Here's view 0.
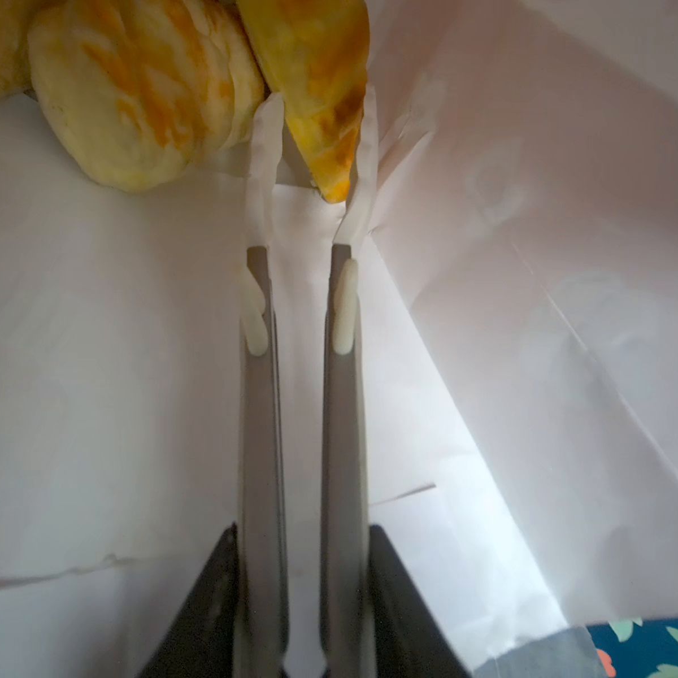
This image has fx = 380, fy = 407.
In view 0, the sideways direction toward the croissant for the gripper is left.
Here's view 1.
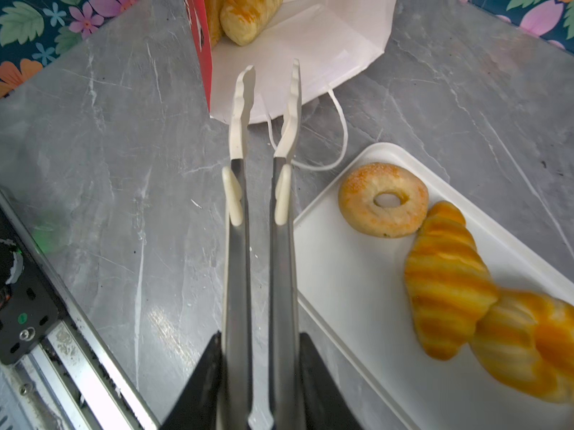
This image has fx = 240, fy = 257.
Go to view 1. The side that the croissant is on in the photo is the right.
